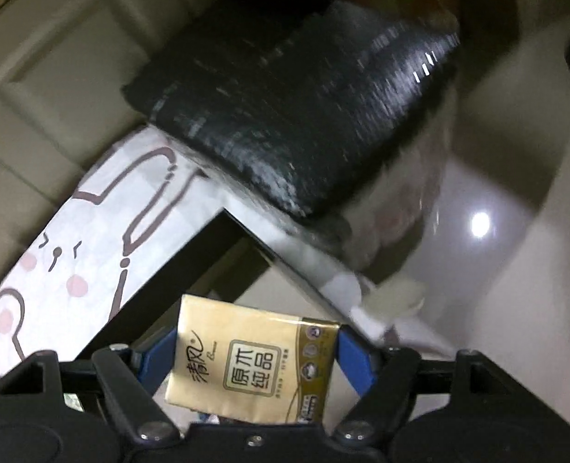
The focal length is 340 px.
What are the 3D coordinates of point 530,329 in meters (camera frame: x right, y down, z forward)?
(0.252, 0.094, 0.271)

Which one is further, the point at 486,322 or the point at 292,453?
the point at 486,322

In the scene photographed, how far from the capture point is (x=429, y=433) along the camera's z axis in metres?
0.051

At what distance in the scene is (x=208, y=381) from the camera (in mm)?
114

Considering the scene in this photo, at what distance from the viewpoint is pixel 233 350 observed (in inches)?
4.59

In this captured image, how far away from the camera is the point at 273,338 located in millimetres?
118

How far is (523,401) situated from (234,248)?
24.7cm

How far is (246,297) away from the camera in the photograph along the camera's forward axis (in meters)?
0.267

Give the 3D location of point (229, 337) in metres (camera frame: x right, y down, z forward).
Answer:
(-0.020, 0.038, 0.118)

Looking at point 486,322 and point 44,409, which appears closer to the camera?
point 44,409

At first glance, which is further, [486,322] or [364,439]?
[486,322]

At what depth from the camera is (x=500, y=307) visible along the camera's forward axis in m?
0.289

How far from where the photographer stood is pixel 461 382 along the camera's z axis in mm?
68

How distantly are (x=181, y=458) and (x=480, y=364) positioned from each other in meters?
0.075

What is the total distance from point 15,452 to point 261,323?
9.2cm

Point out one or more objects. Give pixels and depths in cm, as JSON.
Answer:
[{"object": "gold tissue pack", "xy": [252, 369], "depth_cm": 11.5}]

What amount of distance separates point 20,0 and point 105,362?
0.403m

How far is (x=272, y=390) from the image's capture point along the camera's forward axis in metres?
0.113
